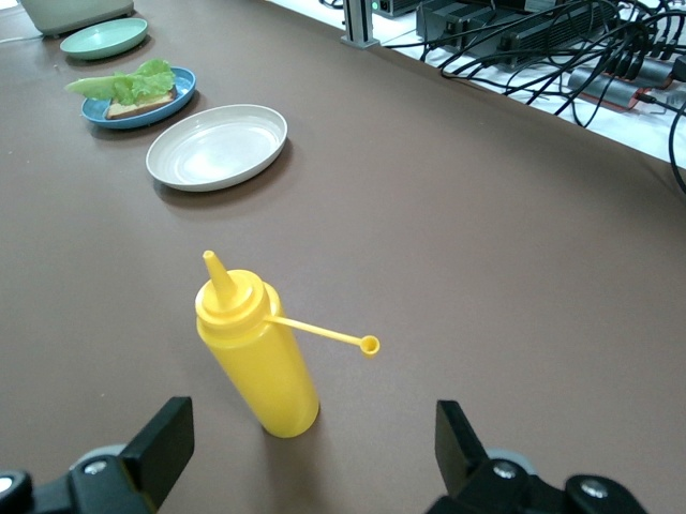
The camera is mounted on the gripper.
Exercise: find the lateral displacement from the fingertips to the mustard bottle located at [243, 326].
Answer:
left by 1.6 inches
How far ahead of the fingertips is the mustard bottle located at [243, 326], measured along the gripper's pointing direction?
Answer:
2.0 inches
